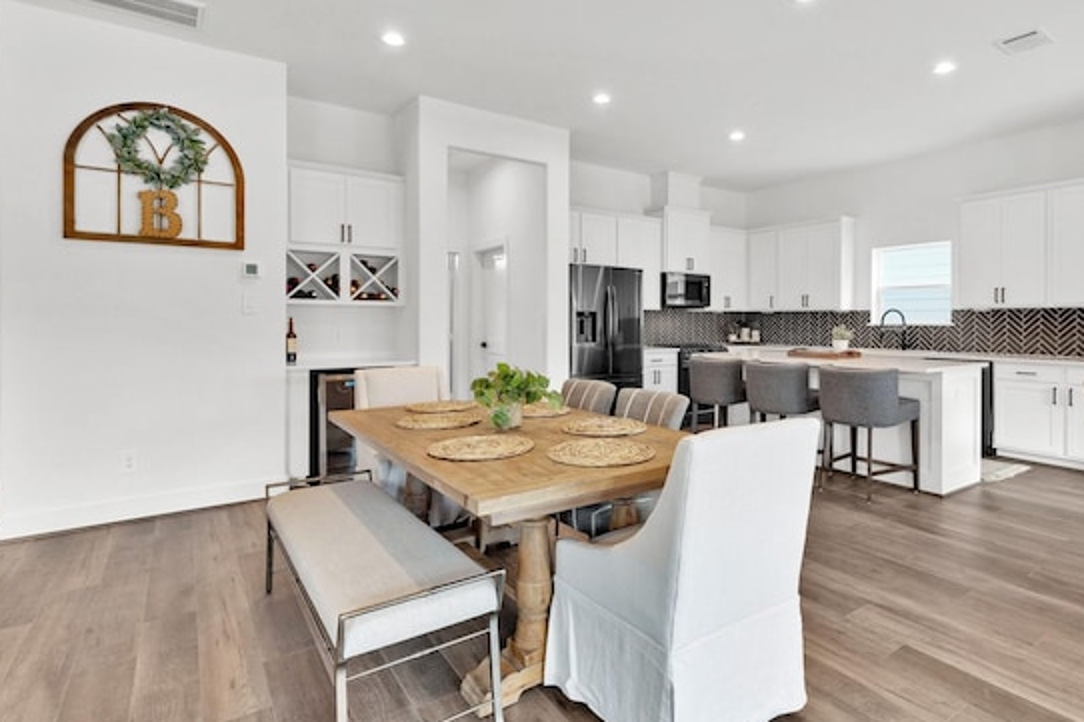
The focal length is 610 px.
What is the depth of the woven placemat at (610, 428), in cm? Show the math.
Endpoints: (564, 428), (646, 428)
Real span ≈ 32.5 cm
Span in pixels = 646 − 564 = 82 px
Depth = focal length × real span ÷ span in pixels = 610 × 32.5 ÷ 82 = 241.8 cm
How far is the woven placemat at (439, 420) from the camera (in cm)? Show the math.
Endpoints: (395, 422), (482, 420)
Real span ≈ 36.4 cm
Span in pixels = √((482 − 395)² + (422 − 420)²) = 87 px
Depth = focal length × real span ÷ span in pixels = 610 × 36.4 ÷ 87 = 255.2 cm
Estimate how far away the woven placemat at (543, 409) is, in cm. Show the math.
Endpoints: (522, 412), (571, 409)
Real span ≈ 22.9 cm
Span in pixels = √((571 − 522)² + (412 − 409)²) = 49 px
Depth = focal length × real span ÷ span in pixels = 610 × 22.9 ÷ 49 = 285.1 cm
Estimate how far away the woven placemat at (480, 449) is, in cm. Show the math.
Endpoints: (426, 451), (534, 444)
Real span ≈ 35.7 cm
Span in pixels = √((534 − 426)² + (451 − 444)²) = 108 px
Depth = focal length × real span ÷ span in pixels = 610 × 35.7 ÷ 108 = 201.6 cm
